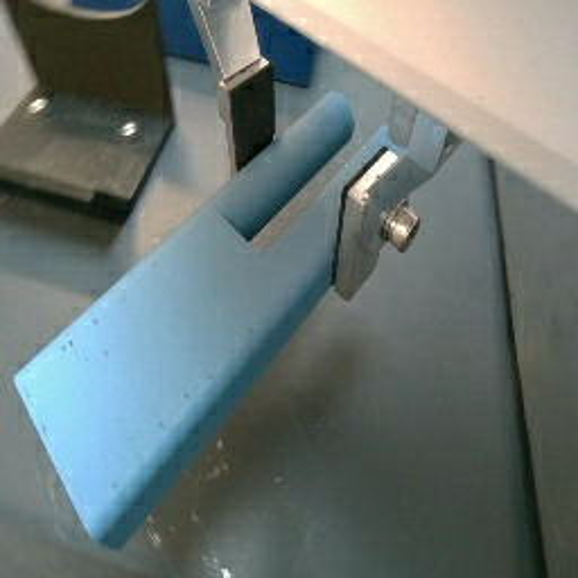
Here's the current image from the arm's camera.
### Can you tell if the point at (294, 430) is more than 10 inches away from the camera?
no

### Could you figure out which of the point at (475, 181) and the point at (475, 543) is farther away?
the point at (475, 181)

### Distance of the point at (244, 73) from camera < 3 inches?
no

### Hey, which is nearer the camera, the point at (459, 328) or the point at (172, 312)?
the point at (172, 312)

